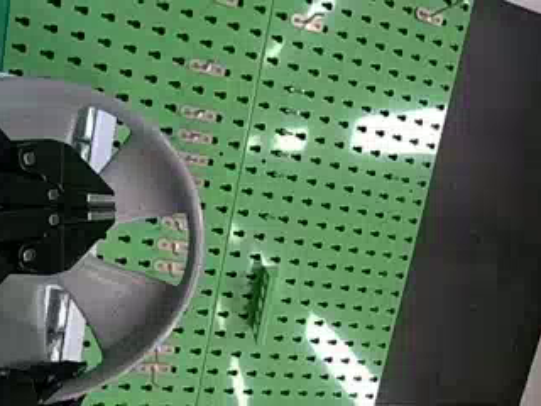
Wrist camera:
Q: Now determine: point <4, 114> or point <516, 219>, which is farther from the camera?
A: point <516, 219>
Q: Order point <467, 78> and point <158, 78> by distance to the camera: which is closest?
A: point <158, 78>
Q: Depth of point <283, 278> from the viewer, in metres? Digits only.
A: 0.896
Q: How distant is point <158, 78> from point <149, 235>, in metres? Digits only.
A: 0.339
